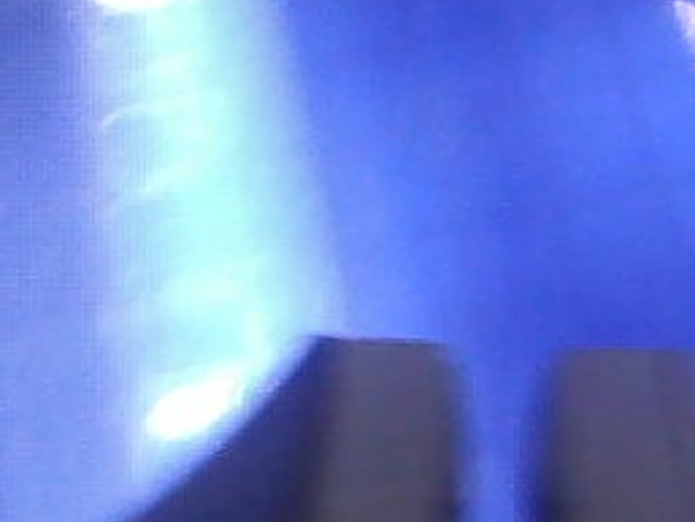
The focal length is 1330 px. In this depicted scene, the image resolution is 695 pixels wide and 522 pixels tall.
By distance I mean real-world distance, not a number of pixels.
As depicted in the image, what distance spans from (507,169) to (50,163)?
135 mm

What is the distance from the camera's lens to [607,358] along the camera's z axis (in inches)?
4.21

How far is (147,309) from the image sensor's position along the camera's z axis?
0.383m

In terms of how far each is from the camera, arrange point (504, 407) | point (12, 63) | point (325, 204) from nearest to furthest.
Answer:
point (504, 407)
point (325, 204)
point (12, 63)

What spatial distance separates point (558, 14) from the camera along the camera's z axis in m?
0.405

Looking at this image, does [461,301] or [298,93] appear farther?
[298,93]

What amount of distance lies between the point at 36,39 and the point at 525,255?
16.6 cm

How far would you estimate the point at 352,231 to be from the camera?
0.386 metres

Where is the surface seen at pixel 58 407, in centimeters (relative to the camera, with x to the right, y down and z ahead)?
(-7.7, 3.9, 37.5)

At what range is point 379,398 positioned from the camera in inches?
3.82

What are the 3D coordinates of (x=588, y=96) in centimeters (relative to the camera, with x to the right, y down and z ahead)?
(7.2, -4.9, 39.4)

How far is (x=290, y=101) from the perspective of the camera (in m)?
0.402

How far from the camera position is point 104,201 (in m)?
0.396

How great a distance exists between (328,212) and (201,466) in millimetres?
298

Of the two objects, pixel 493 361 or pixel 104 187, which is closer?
pixel 493 361

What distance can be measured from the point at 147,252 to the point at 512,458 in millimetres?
118

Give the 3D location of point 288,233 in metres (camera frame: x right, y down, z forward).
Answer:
(-0.017, -0.008, 0.387)

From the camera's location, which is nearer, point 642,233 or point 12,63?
point 642,233

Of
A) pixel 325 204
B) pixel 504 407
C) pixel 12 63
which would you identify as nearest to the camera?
pixel 504 407

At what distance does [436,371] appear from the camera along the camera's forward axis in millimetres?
100

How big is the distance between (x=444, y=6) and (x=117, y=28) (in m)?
0.102

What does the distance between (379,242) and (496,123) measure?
0.051m

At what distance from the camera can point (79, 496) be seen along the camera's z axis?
36.7 cm
